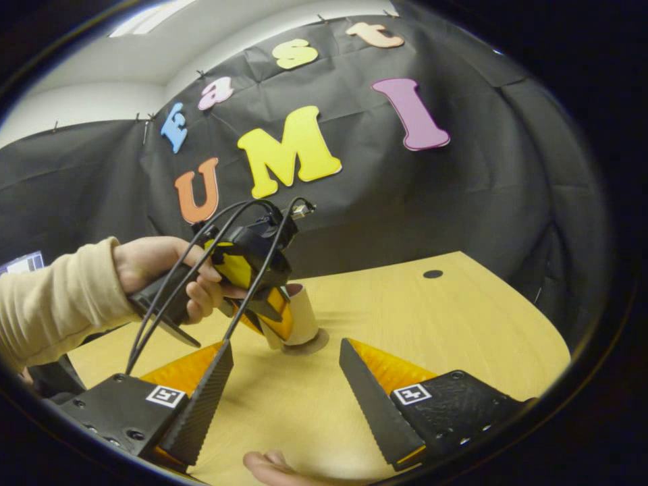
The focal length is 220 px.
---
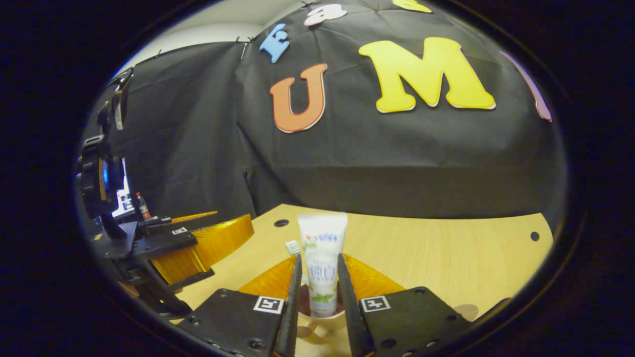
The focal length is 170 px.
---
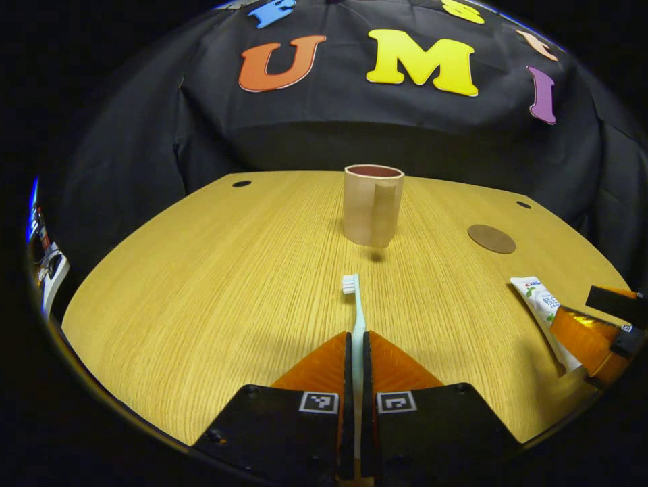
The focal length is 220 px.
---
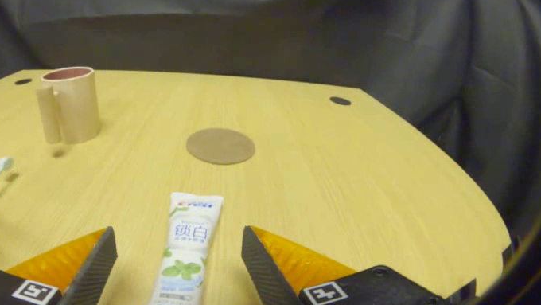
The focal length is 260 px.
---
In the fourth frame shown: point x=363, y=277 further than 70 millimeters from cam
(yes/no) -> Yes.
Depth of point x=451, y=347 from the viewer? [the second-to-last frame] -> About 137 millimeters.
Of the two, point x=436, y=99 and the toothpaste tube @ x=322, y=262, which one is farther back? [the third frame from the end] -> Point x=436, y=99.
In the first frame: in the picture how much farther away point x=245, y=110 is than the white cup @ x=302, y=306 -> About 370 millimeters.
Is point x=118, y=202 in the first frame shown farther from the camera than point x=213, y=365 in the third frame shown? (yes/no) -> Yes.
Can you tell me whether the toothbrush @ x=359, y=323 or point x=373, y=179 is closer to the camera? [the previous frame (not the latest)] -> The toothbrush @ x=359, y=323.
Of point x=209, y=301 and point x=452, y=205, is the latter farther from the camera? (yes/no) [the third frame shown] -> Yes.
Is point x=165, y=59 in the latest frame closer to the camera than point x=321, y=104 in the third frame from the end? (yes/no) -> No.
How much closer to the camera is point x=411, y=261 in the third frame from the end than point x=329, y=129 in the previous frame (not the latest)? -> 268 millimeters.
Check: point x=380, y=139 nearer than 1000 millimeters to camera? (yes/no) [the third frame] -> Yes.
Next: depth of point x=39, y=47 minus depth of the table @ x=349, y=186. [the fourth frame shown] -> About 179 millimeters.
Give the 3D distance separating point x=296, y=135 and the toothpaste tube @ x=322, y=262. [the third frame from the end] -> About 544 millimeters.
